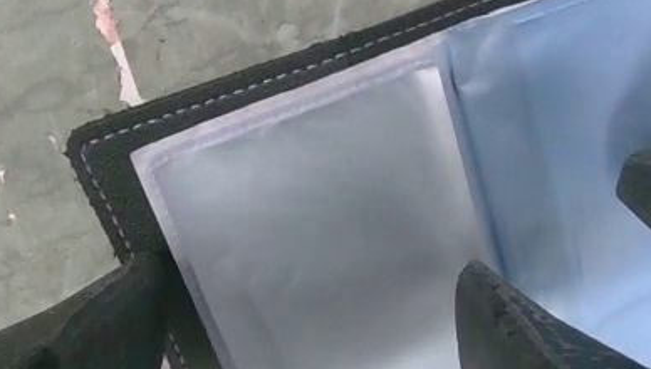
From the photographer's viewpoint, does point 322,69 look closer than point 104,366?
No

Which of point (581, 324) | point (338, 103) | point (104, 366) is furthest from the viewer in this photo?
point (581, 324)

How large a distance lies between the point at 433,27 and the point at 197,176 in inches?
2.19

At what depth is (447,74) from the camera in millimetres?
146

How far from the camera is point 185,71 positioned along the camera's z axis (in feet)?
0.483

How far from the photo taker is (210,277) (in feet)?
0.479

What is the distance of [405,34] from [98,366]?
8.5cm

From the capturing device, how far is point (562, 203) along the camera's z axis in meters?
0.155

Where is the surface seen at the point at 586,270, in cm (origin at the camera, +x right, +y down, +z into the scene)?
(5.8, 1.9, 16.1)

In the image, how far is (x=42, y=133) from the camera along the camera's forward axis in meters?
0.149

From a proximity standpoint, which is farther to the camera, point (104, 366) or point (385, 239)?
point (385, 239)

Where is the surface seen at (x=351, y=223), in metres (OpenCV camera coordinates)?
(0.005, 0.008, 0.148)

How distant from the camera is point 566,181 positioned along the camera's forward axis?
0.503 feet

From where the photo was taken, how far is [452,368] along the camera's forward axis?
6.40 inches

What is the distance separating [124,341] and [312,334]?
0.148ft

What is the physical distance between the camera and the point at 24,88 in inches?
5.73

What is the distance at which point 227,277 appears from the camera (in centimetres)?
14.7

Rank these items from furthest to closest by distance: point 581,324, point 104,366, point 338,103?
point 581,324, point 338,103, point 104,366

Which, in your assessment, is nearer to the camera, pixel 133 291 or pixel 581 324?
pixel 133 291

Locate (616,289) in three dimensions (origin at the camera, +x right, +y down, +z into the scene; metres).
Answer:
(0.066, 0.024, 0.163)

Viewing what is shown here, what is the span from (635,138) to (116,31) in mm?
109

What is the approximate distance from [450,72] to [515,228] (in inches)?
1.46

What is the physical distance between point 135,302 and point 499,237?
0.077 metres
